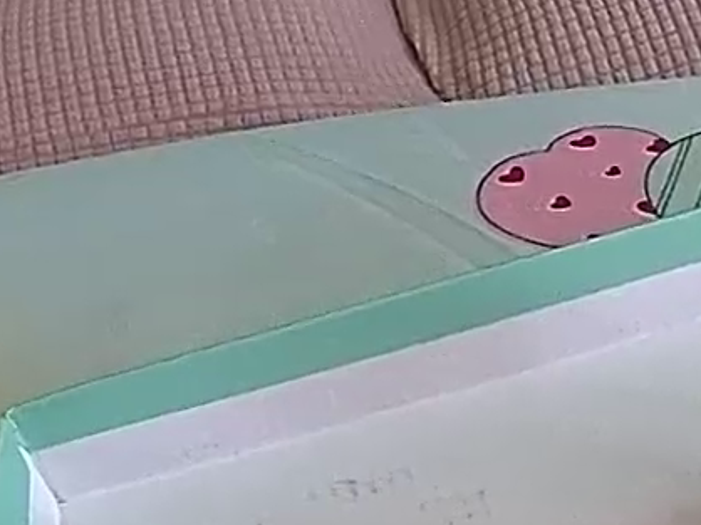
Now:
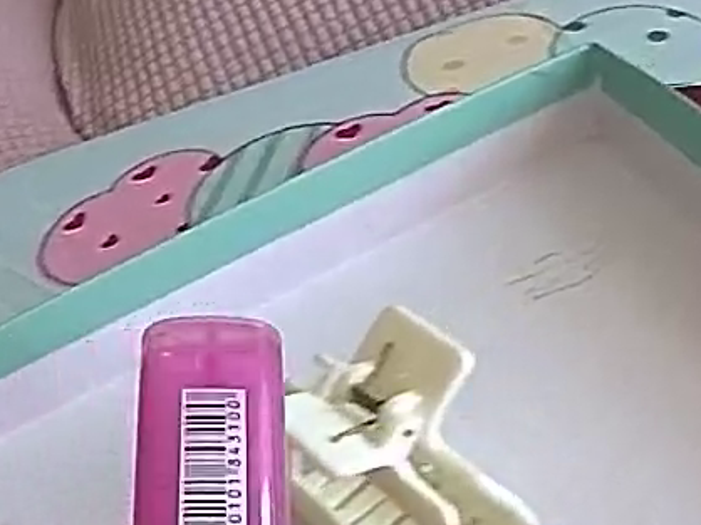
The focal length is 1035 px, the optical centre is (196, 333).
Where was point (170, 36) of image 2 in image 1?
[546, 14]
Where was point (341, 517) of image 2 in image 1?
out of view
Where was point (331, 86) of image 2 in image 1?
out of view
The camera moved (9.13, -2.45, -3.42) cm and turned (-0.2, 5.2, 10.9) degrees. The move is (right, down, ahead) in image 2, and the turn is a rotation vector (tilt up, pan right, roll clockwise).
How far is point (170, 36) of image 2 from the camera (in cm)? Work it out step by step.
In image 1: (546, 14)
Lens distortion: too large to triangulate
Depth ≈ 43.7 cm
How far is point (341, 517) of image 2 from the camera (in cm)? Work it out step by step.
In image 1: out of view, so can't triangulate
Depth ≈ 20.7 cm
